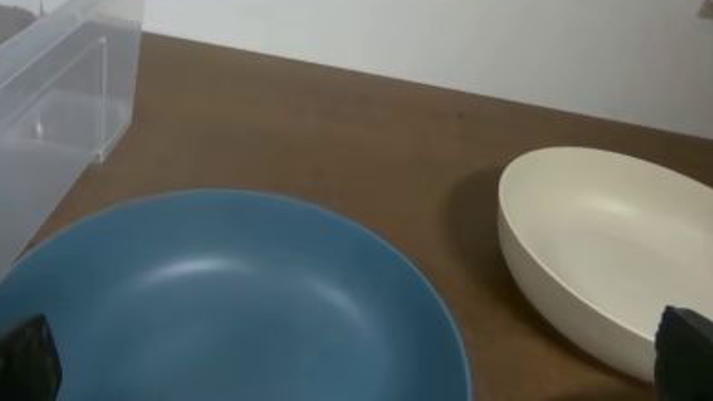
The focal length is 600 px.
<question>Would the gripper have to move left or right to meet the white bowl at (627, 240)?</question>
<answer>Hmm, right.</answer>
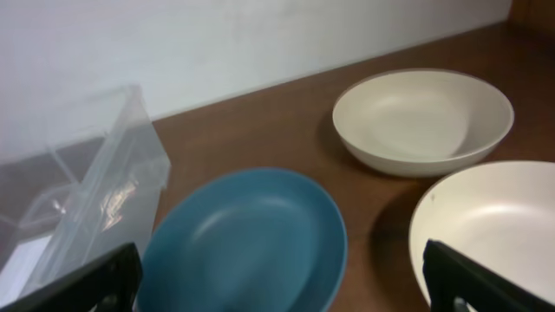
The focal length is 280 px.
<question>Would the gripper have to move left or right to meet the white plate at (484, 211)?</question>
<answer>Hmm, right.</answer>
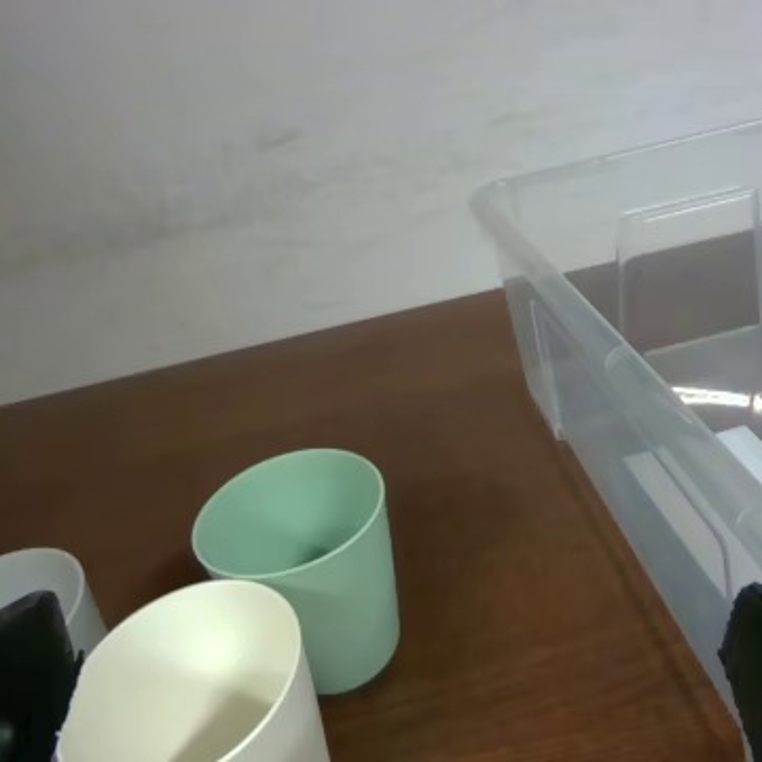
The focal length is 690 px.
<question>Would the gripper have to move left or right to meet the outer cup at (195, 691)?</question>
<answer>Hmm, left.</answer>
